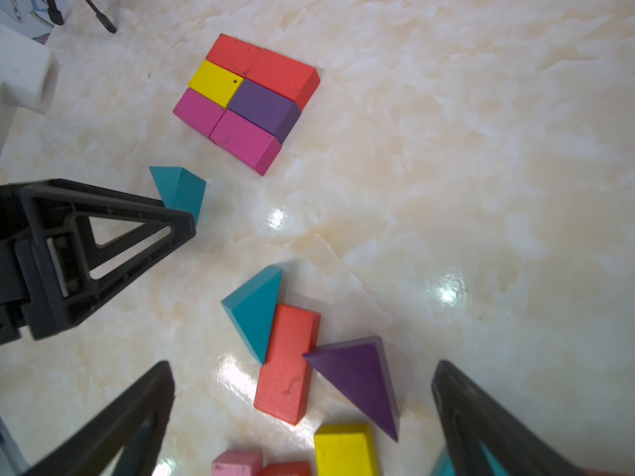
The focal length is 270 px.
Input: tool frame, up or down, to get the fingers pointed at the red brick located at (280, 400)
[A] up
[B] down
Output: [B]
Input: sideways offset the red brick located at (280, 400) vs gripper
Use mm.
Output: Left 14 mm.
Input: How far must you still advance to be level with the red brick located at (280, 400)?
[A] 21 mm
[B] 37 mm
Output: [B]
